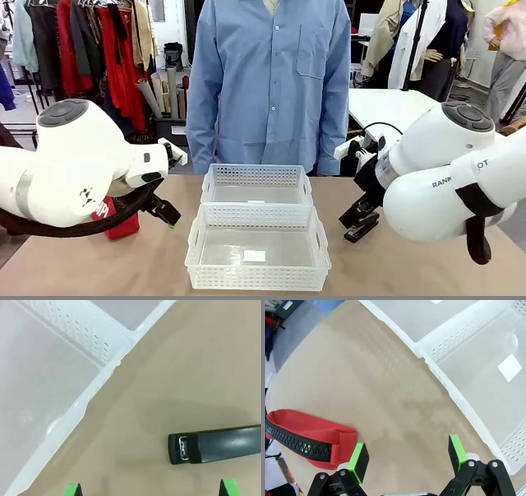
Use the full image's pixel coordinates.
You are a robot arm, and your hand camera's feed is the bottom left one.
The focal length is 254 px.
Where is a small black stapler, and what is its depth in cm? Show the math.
Location: (224, 443)
Edges: (221, 429), (225, 459)
Apparent size = sqrt((225 - 221)^2 + (459 - 429)^2) = 30 px
Physical size: about 2.7 cm
Distance = focal length * physical size / apparent size = 254 * 2.7 / 30 = 22.9 cm
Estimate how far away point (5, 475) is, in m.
0.233
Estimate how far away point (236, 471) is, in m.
0.275
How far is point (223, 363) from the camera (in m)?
0.291
